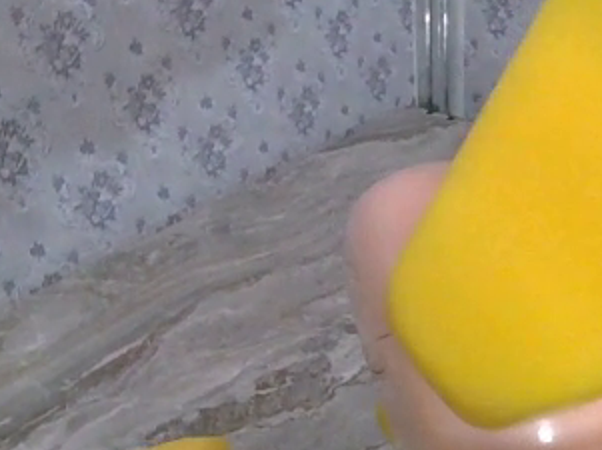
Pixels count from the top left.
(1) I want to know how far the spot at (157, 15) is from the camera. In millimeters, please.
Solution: 642 millimeters
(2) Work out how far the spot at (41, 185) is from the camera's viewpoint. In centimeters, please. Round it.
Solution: 62 centimeters
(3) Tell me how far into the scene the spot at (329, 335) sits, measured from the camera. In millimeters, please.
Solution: 532 millimeters
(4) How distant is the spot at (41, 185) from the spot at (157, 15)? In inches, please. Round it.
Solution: 6 inches
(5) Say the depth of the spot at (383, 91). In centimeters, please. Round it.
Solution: 87 centimeters
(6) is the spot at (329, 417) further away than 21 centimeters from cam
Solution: yep
